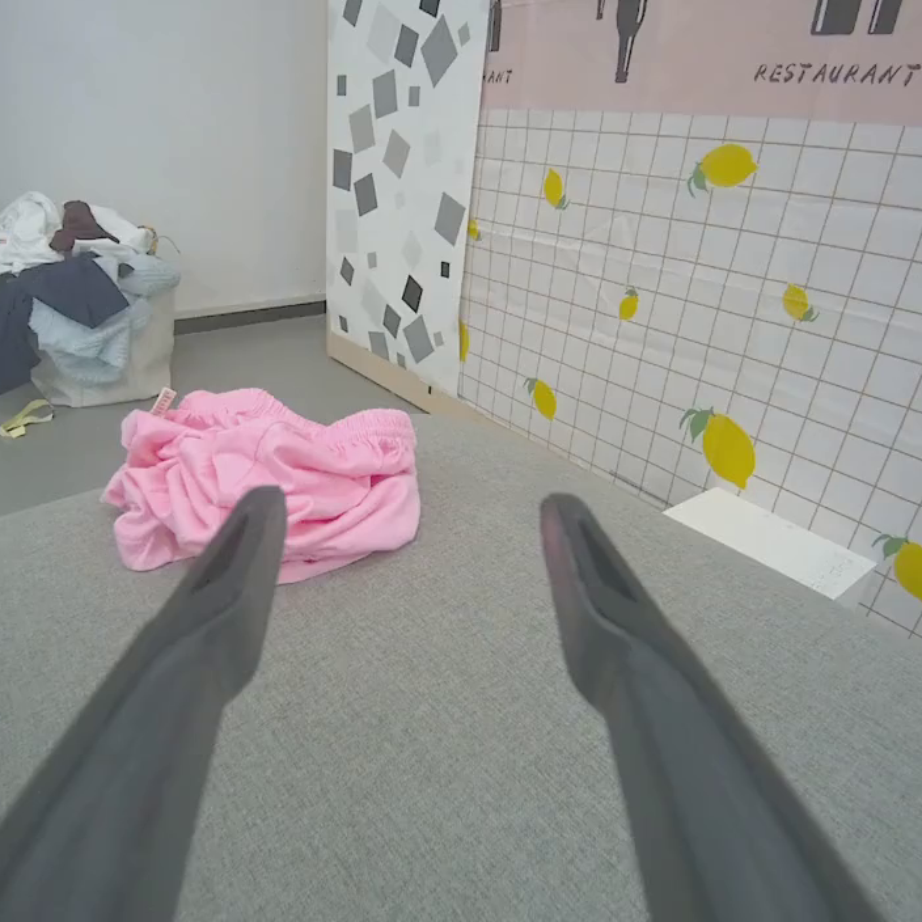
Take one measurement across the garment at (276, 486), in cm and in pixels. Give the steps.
Real span ≈ 18.1 cm
Opposite edges: (115, 473), (418, 498)
Span in the image = √((418 − 115)² + (498 − 473)²) = 304 px
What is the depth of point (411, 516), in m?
0.395
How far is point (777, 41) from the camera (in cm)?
72.0
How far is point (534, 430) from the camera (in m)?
1.184
